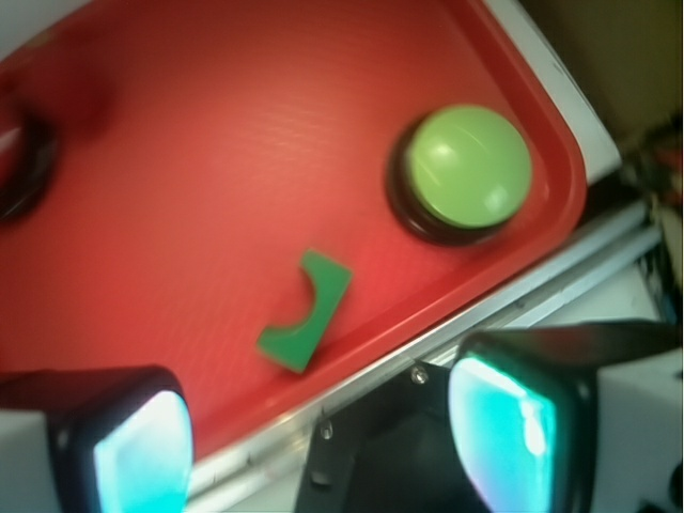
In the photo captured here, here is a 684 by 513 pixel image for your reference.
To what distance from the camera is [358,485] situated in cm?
18.3

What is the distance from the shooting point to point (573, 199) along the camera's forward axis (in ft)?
0.712

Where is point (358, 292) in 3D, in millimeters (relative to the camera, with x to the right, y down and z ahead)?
(21, 19, 219)

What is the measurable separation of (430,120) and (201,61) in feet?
0.518

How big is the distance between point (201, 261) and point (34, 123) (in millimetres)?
140

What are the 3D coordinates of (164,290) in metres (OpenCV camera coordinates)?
(-0.100, 0.018, 0.216)

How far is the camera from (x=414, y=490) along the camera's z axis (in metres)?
0.182

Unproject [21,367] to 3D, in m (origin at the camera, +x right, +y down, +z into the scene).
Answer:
(-0.194, 0.068, 0.209)

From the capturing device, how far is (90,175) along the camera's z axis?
222mm

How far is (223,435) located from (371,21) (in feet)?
0.930

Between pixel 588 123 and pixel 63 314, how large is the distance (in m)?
0.380

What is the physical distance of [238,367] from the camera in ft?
0.695

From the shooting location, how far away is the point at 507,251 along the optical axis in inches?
8.47

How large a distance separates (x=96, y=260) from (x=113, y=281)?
18mm

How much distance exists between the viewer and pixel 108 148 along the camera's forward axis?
0.224 metres

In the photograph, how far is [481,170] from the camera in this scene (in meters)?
0.195

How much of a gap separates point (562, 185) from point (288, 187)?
179mm

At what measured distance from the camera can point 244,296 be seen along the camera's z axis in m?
0.217
